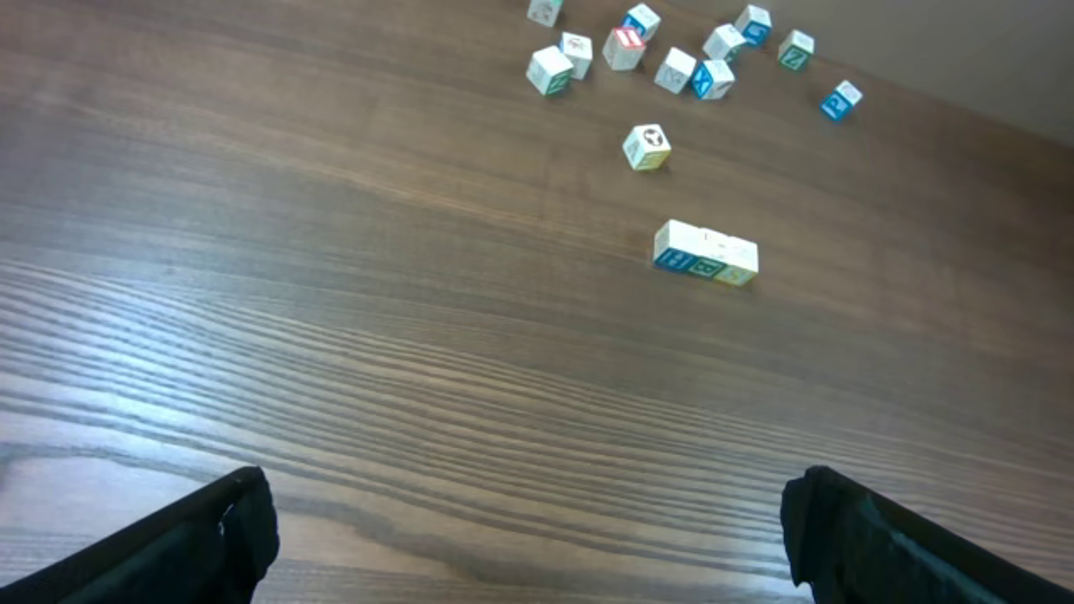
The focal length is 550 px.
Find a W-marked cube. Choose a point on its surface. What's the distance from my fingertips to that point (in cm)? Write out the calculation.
Where the fingertips would meet: at (533, 496), depth ~ 9.5 cm
W-marked cube: at (549, 69), depth ~ 52.0 cm
Ahead = object depth - fingertip depth = 52.0 - 9.5 = 42.5 cm
Right of the fingertips ~ 1.1 cm
Down from the fingertips ~ -25.8 cm
Distance = sqrt(ahead**2 + right**2 + down**2) = sqrt(42.5**2 + 1.1**2 + (-25.8)**2) = 49.7 cm
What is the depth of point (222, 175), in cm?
41.3
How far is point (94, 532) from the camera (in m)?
0.306
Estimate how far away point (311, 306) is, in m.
0.391
